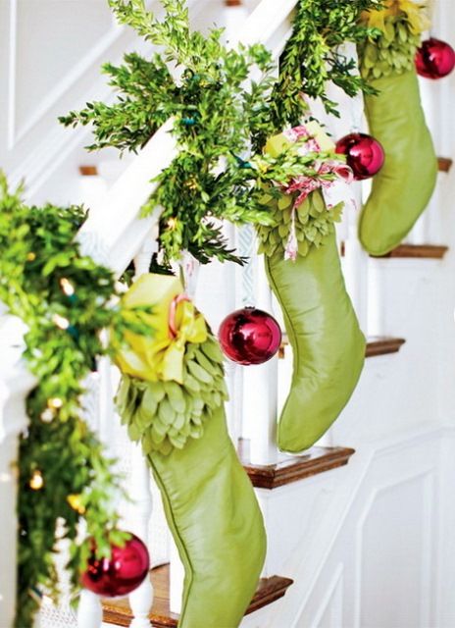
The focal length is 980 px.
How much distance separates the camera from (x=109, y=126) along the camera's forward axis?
1422 mm

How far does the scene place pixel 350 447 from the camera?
81.0 inches

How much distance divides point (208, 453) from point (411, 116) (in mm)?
953

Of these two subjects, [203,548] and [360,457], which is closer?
[203,548]

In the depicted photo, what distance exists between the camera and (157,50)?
268cm

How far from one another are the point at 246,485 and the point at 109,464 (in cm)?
45

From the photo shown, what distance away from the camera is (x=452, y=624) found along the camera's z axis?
8.23 feet

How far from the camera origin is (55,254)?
1.03 m

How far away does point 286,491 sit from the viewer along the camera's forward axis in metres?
1.80

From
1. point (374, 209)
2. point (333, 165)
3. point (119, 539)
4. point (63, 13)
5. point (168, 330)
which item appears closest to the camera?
point (119, 539)

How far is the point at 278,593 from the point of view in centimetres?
175

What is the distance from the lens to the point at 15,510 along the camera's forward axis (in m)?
1.03

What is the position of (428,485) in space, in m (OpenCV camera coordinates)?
(0.51, 0.43, 2.49)

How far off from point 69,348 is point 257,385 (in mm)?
777

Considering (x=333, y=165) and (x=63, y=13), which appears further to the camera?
(x=63, y=13)

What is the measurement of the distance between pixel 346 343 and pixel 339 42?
51cm

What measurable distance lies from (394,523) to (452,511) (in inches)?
10.4

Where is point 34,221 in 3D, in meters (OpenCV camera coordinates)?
(-0.21, -0.10, 1.08)

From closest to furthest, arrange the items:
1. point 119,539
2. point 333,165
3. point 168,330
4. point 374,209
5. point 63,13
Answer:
point 119,539 → point 168,330 → point 333,165 → point 374,209 → point 63,13

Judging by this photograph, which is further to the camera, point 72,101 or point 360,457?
point 72,101

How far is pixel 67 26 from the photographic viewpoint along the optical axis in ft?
8.36

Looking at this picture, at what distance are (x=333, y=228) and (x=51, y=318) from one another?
0.77m

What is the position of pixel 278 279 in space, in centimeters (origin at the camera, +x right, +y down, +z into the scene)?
(9, -6, 166)
